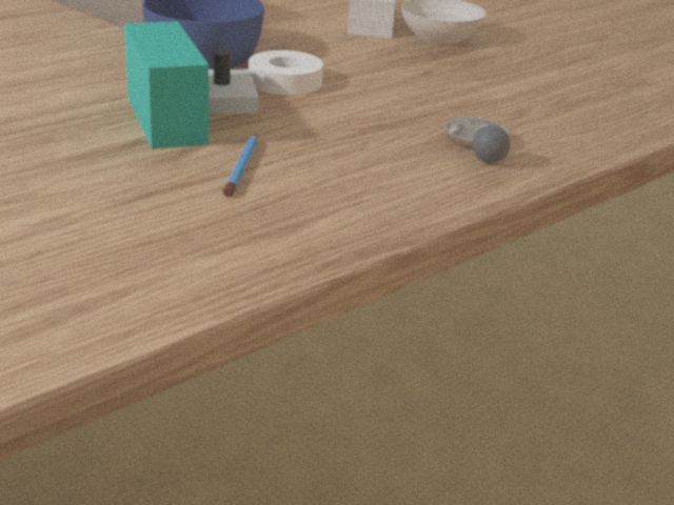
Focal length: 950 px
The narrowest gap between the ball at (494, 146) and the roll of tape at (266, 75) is 0.181 m.
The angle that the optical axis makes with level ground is 30 deg.
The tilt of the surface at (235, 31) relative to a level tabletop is 85 deg.
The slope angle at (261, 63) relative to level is 1 deg.
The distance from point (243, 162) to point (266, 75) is 0.170 m.
